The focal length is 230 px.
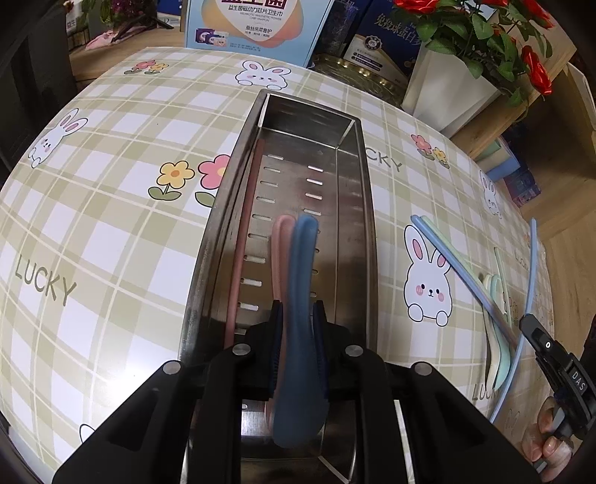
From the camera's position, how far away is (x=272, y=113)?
18.7 centimetres

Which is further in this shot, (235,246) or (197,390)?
(235,246)

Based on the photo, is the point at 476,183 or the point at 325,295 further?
the point at 476,183

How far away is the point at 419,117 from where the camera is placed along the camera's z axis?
340 millimetres

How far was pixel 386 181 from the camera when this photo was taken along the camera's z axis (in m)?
0.222

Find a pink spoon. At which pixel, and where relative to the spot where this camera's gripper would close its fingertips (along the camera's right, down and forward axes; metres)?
(281,246), offset (-0.009, -0.036, 0.016)

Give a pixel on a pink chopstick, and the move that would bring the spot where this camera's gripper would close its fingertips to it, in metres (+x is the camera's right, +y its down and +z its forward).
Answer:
(242,238), offset (-0.036, -0.041, 0.020)

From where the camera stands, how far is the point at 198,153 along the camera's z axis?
6.70 inches

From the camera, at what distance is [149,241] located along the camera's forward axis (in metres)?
0.132

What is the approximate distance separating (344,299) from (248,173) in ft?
0.392

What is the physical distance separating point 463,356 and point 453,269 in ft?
0.316

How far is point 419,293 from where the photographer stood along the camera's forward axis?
0.588 ft

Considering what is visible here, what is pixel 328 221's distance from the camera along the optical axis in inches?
7.04

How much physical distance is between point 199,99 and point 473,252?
0.378 meters

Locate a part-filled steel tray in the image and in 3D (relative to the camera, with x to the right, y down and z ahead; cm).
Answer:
(209, 238), at (-4.2, -0.4, 10.4)

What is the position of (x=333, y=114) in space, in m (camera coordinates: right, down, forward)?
(0.034, -0.121, 0.182)

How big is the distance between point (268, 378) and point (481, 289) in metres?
0.251

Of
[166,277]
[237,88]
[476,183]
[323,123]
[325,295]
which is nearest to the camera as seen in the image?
[166,277]

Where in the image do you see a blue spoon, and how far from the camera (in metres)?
[300,309], 0.123 metres

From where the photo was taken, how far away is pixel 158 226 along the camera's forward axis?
138 mm

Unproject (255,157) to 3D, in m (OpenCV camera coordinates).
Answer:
(-0.035, -0.076, 0.182)
